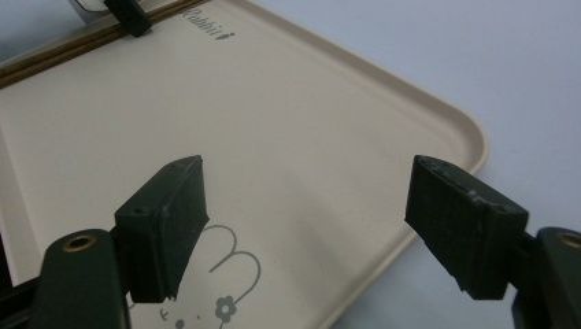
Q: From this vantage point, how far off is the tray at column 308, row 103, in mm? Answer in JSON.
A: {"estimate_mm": 230}
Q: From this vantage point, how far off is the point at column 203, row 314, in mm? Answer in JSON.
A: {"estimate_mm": 149}
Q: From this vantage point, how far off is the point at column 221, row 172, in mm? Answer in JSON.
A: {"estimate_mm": 201}
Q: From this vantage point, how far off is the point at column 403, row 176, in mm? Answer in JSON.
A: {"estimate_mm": 183}
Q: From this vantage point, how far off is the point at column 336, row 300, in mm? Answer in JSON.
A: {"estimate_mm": 146}
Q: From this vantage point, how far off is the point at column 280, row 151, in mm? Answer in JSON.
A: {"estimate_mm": 206}
